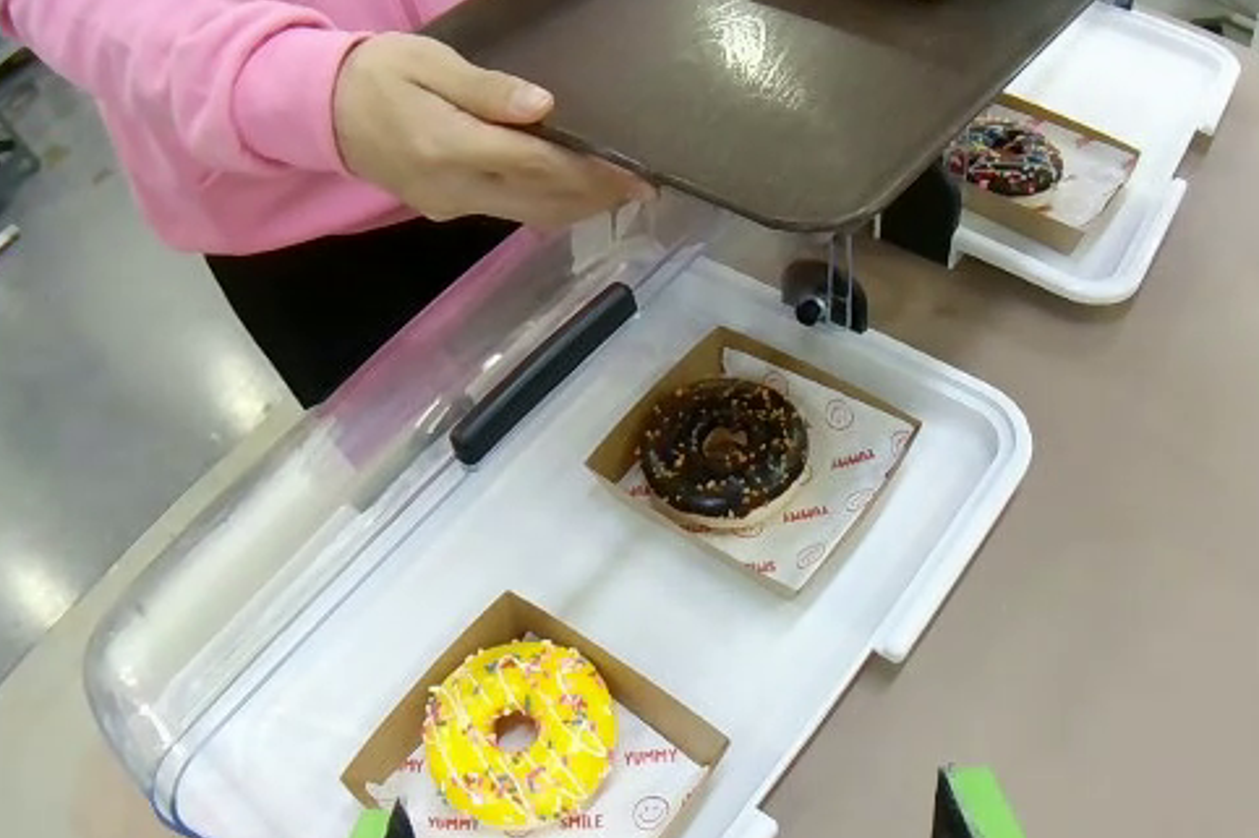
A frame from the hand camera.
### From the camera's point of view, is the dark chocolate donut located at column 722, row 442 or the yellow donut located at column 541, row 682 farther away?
the dark chocolate donut

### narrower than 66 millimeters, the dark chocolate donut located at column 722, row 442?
no

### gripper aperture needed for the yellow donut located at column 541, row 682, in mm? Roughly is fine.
~93 millimeters

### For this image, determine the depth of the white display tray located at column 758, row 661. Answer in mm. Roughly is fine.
~472 millimeters

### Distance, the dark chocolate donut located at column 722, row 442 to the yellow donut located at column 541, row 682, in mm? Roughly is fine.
~171 millimeters

